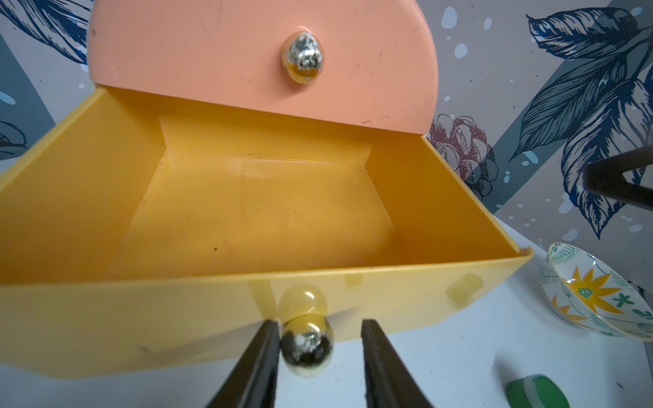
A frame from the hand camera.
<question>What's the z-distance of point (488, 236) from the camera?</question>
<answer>13.1 cm</answer>
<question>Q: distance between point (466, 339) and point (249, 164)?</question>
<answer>30.1 cm</answer>
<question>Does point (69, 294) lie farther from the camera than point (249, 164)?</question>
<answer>no</answer>
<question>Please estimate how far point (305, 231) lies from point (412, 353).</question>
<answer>17.5 cm</answer>
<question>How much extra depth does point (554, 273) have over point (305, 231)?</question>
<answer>11.3 cm</answer>
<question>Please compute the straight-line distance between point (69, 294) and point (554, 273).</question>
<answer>44.5 cm</answer>
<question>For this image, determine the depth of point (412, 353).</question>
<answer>24.0 cm</answer>
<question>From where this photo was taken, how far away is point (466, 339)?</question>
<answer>26.4 cm</answer>
